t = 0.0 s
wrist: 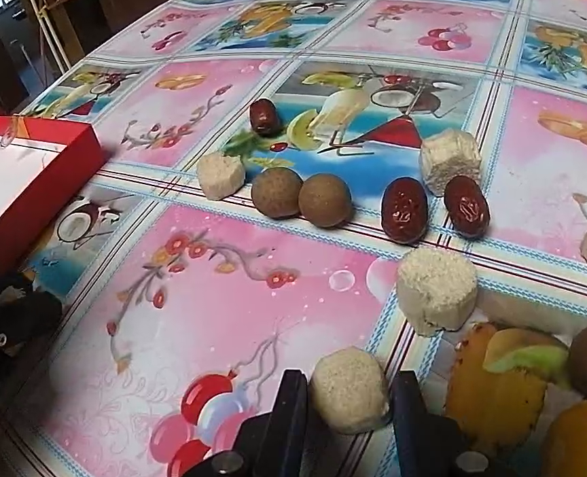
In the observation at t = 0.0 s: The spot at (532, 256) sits 0.140 m from the camera.
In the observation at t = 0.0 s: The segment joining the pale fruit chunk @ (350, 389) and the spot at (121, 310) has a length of 0.108 m.
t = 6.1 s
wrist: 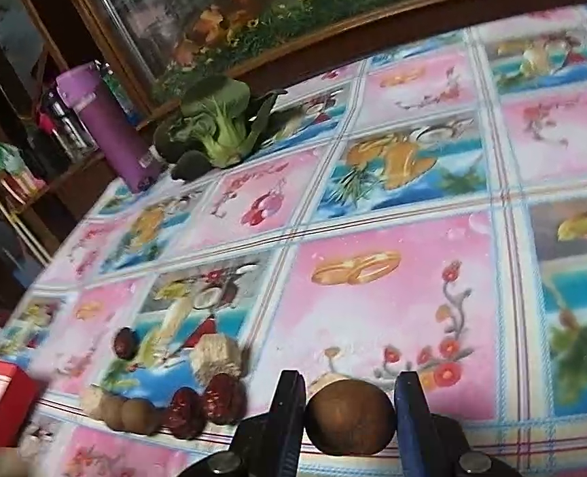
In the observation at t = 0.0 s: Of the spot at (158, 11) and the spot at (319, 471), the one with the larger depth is the spot at (158, 11).
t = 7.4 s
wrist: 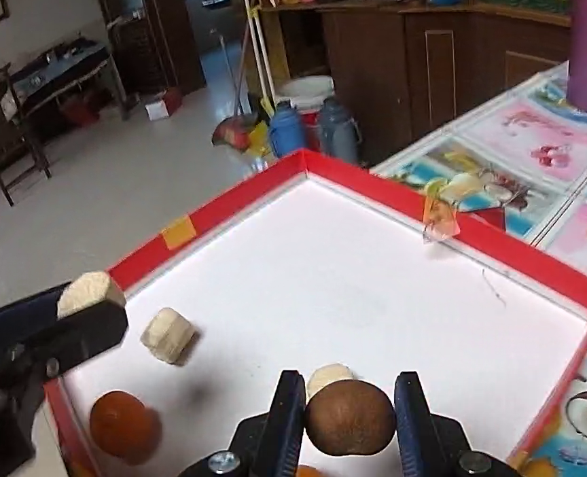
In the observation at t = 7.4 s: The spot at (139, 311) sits 0.273 m from the camera.
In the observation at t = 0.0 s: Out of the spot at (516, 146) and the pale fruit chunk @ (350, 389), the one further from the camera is the spot at (516, 146).
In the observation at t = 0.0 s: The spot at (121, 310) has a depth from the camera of 0.168 m.
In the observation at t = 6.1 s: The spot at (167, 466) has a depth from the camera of 0.185 m.
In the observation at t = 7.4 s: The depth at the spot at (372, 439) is 0.103 m.
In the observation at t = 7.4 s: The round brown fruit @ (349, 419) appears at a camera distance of 0.103 m.
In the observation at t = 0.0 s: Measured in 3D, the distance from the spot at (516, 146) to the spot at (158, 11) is 0.483 m.
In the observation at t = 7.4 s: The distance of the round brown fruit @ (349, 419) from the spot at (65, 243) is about 2.185 m.
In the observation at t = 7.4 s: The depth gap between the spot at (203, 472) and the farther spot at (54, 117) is 3.402 m.
